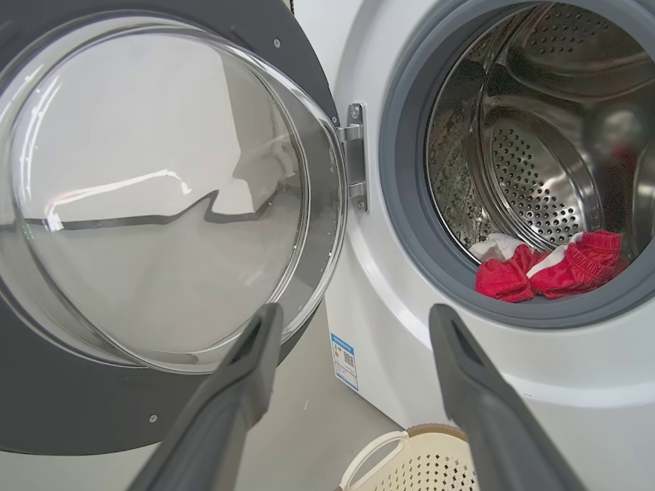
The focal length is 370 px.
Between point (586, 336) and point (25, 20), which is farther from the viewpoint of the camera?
point (586, 336)

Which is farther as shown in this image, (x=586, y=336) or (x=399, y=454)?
(x=399, y=454)

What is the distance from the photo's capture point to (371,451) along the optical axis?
0.418 m

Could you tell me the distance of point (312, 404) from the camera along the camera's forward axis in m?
0.686

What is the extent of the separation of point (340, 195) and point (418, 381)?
288mm

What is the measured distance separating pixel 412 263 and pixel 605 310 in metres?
0.224

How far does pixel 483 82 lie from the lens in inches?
23.98

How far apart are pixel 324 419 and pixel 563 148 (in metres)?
0.628

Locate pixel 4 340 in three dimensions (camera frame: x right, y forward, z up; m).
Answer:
(-0.205, 0.231, -0.061)

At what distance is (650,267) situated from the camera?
0.274m

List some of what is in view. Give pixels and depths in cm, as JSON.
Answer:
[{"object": "metal hinge", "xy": [356, 157], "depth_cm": 49.2}, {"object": "perforated steel drum", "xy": [540, 187], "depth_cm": 64.6}]

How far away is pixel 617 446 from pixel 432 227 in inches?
12.13

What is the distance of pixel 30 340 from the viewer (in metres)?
0.241

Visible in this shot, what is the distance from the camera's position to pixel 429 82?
418 millimetres

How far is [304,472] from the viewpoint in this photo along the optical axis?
0.561 meters

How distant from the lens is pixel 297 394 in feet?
2.342

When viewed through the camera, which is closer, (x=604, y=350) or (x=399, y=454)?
(x=604, y=350)

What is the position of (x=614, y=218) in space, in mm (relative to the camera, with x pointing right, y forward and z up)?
(464, 566, 44)
